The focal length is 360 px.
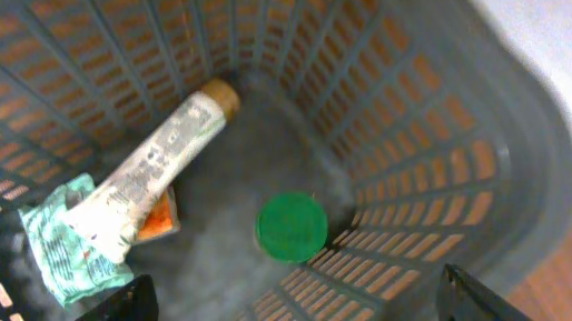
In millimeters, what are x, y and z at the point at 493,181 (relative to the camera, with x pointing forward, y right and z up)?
(224, 131, -13)

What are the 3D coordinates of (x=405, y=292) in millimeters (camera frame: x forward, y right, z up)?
(201, 67, -75)

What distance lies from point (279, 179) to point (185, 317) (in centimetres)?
17.9

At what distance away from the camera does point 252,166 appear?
0.42 metres

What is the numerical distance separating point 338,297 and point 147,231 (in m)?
0.20

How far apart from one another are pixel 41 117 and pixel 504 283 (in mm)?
346

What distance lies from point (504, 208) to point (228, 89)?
0.28 m

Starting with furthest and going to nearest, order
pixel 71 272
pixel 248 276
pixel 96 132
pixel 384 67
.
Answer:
pixel 248 276
pixel 96 132
pixel 71 272
pixel 384 67

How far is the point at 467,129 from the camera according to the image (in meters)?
0.24

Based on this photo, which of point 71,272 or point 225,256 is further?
point 225,256

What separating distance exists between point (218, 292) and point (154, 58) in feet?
0.80

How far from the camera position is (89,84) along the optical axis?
301 millimetres

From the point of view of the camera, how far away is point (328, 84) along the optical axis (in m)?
0.35

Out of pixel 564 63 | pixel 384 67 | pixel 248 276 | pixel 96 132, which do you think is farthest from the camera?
pixel 564 63

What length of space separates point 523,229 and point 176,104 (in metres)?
0.35

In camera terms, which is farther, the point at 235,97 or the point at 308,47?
the point at 235,97

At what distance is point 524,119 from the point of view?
0.20m

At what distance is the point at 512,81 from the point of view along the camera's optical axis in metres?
0.21

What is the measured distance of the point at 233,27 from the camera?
1.159 feet

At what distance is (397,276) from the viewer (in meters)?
0.23

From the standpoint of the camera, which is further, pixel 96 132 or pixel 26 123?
pixel 96 132

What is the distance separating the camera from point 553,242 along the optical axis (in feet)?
0.60

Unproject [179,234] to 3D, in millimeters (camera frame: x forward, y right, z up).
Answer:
(393, -116, -81)
